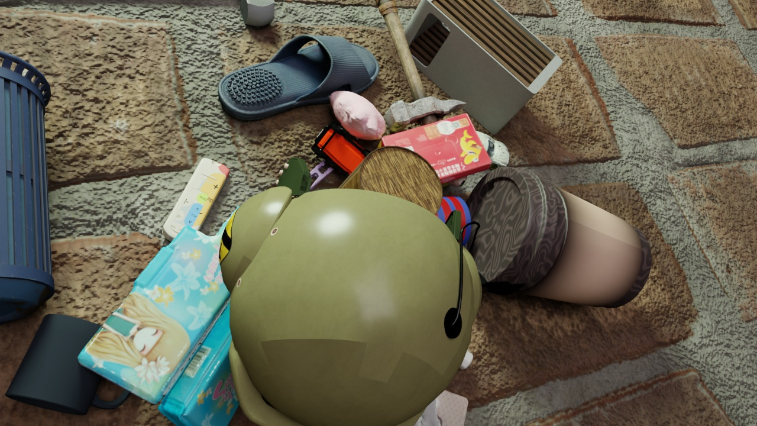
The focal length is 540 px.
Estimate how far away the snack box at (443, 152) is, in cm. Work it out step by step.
Endpoints: (382, 145), (470, 120)
Real span ~ 12.9 cm
Span in pixels = sqrt((470 - 382)**2 + (145 - 120)**2) = 91 px
Depth = focal length * real span / span in pixels = 540 * 12.9 / 91 = 76.5 cm
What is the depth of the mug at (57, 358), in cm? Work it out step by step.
Endpoints: (5, 394), (129, 394)
Real span ~ 12.2 cm
Span in pixels = 129 - 5 = 124 px
Depth = focal length * real span / span in pixels = 540 * 12.2 / 124 = 53.1 cm
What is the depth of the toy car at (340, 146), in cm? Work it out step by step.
Endpoints: (319, 133), (358, 165)
Real span ~ 7.1 cm
Span in pixels = sqrt((358 - 319)**2 + (165 - 133)**2) = 50 px
Depth = focal length * real span / span in pixels = 540 * 7.1 / 50 = 76.7 cm
